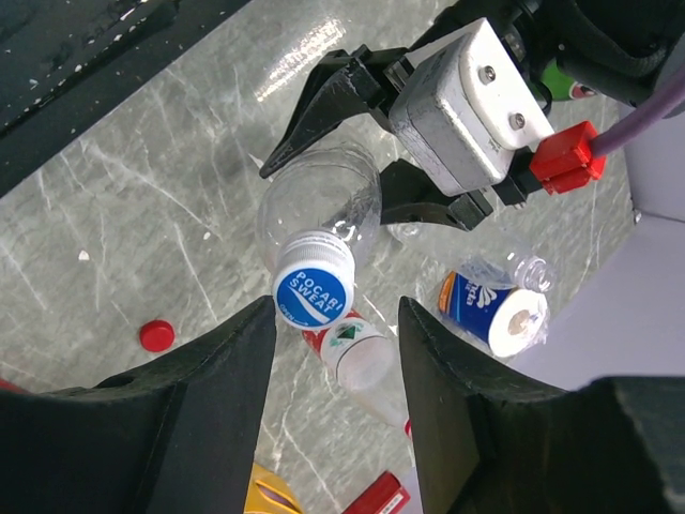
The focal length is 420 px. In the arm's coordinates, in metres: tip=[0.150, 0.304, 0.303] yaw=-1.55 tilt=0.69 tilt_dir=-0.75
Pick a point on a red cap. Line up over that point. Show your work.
Red cap: pixel (157, 336)
Spot straight below the gripper: (335, 307)
Offset right in the image ≈ -0.055 m
Offset up in the image ≈ -0.162 m
Image right, in the arm's axes = (cos(yaw), sin(yaw)) = (cos(-1.55), sin(-1.55)) = (0.021, -1.000)
Image up, in the arm's axes = (-sin(yaw), cos(yaw)) = (1.000, 0.021)
Move = offset right × image right + offset up × image up = -0.055 × (0.021, -1.000) + (-0.162) × (1.000, 0.021) = (-0.163, 0.052) m
Target = tip + move = (0.150, 0.304) + (-0.163, 0.052) = (-0.013, 0.356) m
Length of the move = √((-0.163)² + 0.052²) = 0.171 m
Lined up to begin with (within 0.02 m)? 0.171 ≥ 0.02, so no
